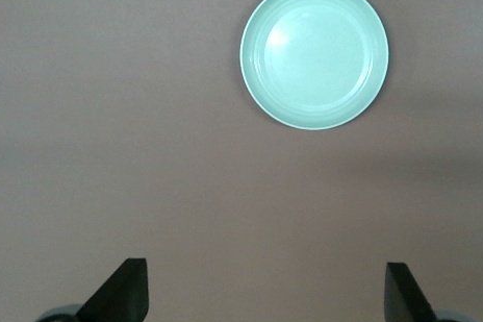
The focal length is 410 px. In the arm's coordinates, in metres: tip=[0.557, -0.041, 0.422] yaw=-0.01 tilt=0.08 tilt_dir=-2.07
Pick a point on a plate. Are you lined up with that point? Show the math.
Plate: pixel (313, 44)
Spot straight below the gripper: (296, 128)
Offset right in the picture ≈ 0.026 m
Offset up in the picture ≈ 0.115 m
Picture right, in the arm's axes = (cos(yaw), sin(yaw)) = (cos(-0.01), sin(-0.01)) = (1.000, -0.010)
Picture up, in the arm's axes = (-sin(yaw), cos(yaw)) = (0.010, 1.000)
Move = offset right × picture right + offset up × picture up = 0.026 × (1.000, -0.010) + 0.115 × (0.010, 1.000) = (0.027, 0.115) m
Goal = tip + move = (0.557, -0.041) + (0.027, 0.115) = (0.584, 0.074) m
Length of the move = √(0.027² + 0.115²) = 0.118 m
Lined up (within 0.02 m)? 0.118 ≥ 0.02, so no
